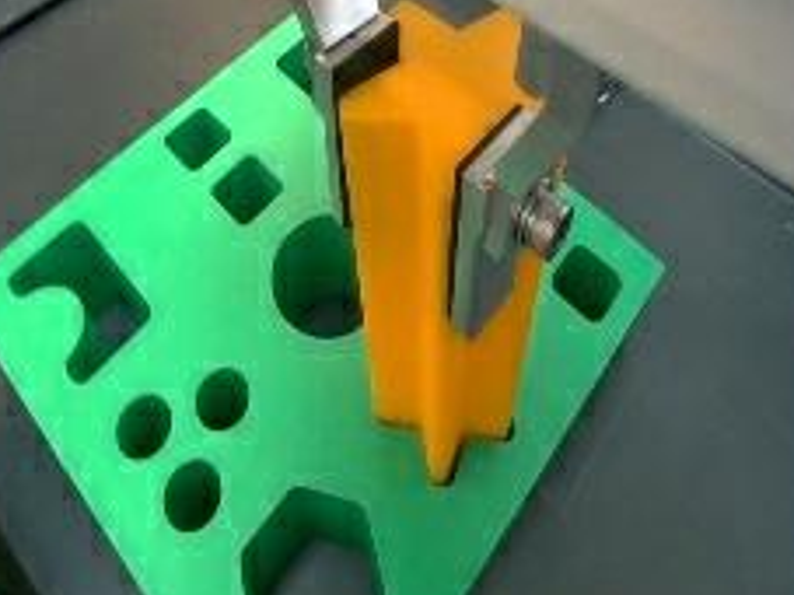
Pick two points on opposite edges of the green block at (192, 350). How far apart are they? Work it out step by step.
Actual size ≈ 24.0 cm
Endpoints: (19, 242), (497, 541)
Size in pixels = √((497 − 19)² + (541 − 242)²) = 564 px
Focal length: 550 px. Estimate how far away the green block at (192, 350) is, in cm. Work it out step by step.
Distance from the camera = focal length × actual size ÷ size in pixels = 550 × 24.0 ÷ 564 = 23.4 cm
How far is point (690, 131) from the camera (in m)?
0.360
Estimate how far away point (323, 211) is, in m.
0.266
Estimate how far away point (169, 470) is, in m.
0.215
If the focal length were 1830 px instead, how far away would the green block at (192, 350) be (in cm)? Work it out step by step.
Distance from the camera = focal length × actual size ÷ size in pixels = 1830 × 24.0 ÷ 564 = 77.9 cm
